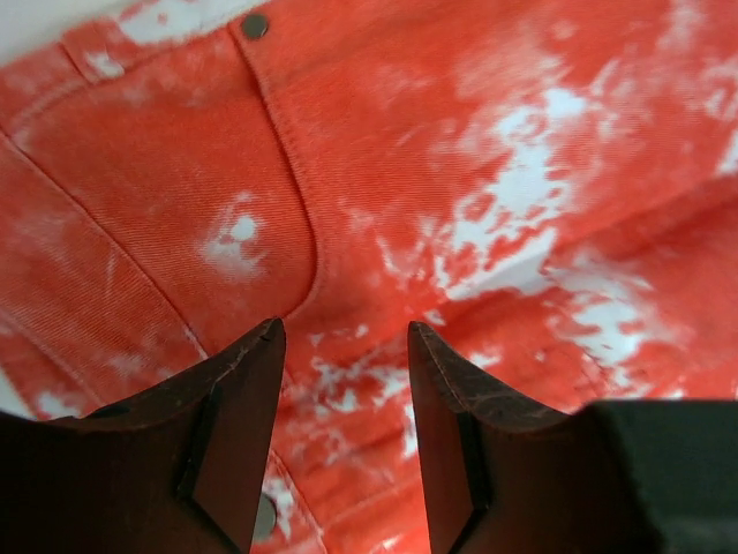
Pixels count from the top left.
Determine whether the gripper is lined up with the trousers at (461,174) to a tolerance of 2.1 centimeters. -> No.
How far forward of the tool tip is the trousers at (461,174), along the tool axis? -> 5.4 centimeters.
